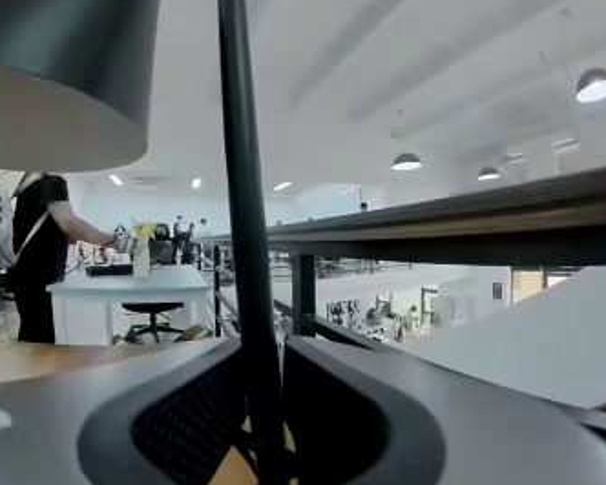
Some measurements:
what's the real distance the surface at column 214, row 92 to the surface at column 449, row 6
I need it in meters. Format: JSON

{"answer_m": 4.37}

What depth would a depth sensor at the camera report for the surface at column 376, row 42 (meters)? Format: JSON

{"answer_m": 3.73}

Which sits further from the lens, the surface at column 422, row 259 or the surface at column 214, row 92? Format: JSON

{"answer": "surface at column 214, row 92"}

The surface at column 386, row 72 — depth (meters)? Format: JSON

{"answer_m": 4.46}

